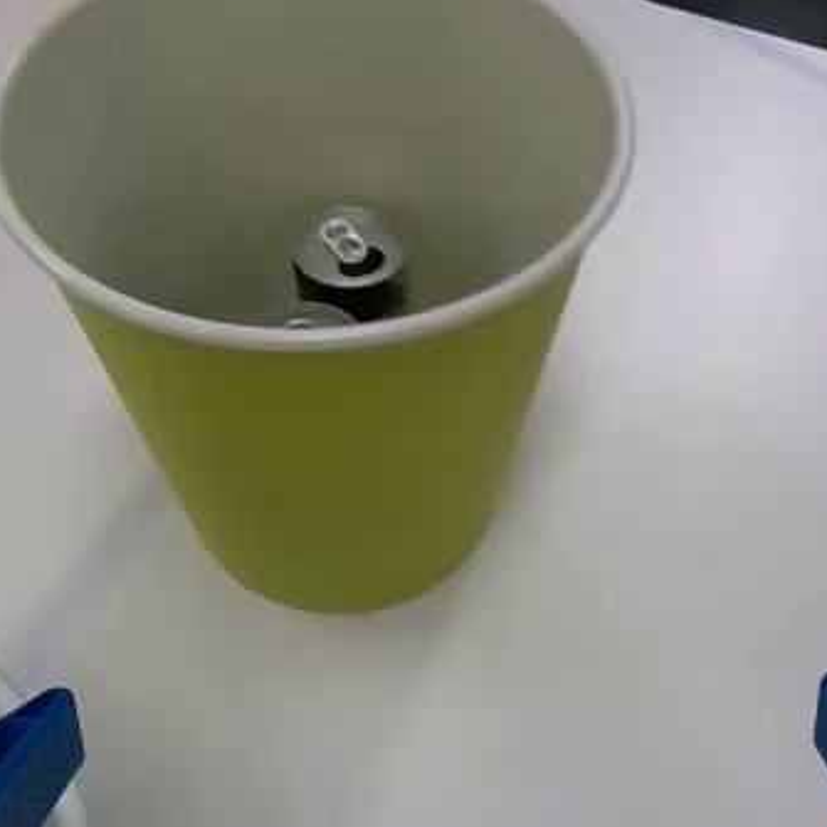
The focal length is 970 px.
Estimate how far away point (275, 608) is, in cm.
45.8
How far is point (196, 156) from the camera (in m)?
0.410
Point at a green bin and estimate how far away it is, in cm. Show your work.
Position in the image: (339, 433)
Edges: (112, 383), (611, 72)
Size in the image = sqrt((611 - 112)^2 + (383 - 72)^2) = 588 px
Physical size: about 19.7 cm
Depth = focal length * physical size / size in the image = 970 * 19.7 / 588 = 32.5 cm
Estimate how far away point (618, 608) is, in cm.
46.6
